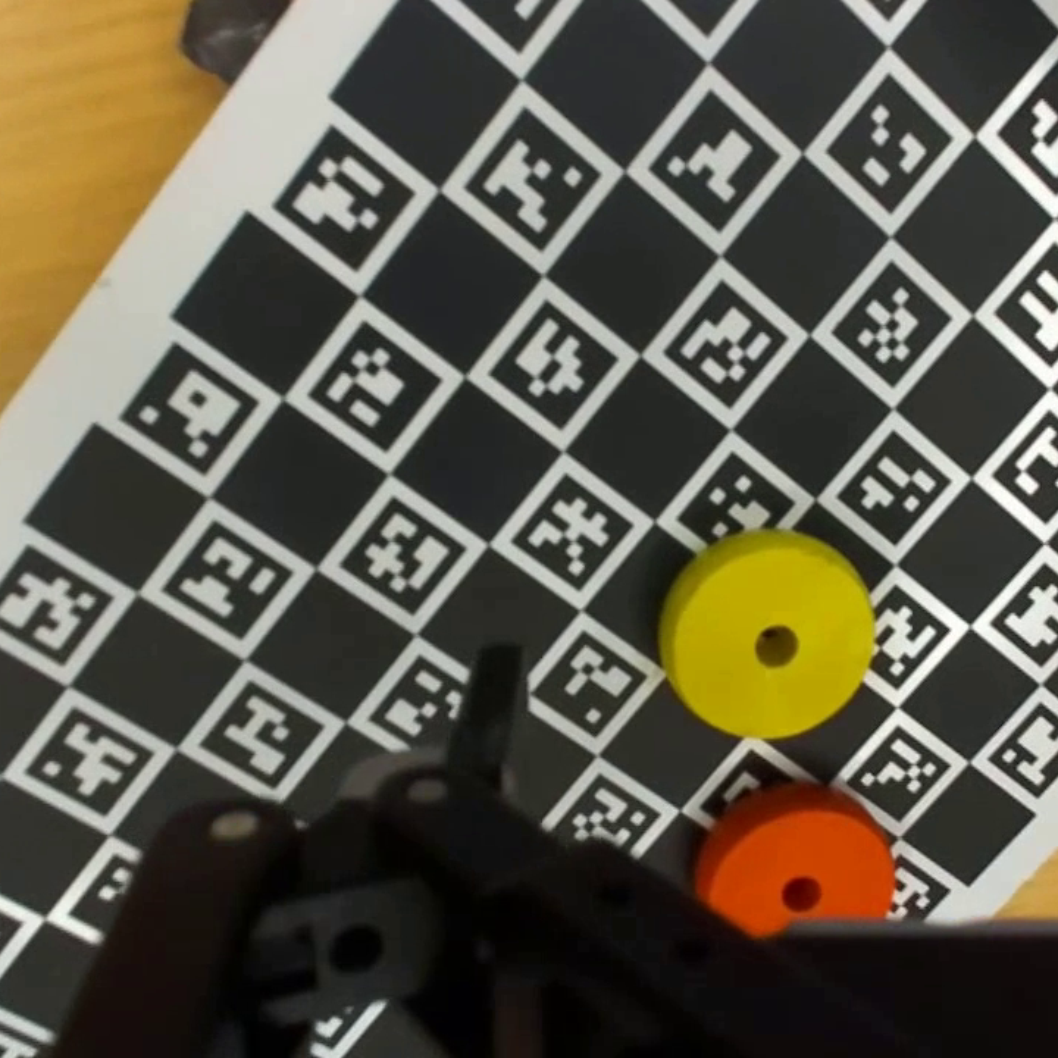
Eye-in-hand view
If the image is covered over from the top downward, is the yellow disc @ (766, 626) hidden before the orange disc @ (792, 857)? yes
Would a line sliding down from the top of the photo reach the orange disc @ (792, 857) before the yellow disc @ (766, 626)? no
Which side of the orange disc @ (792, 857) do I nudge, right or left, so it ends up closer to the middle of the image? right
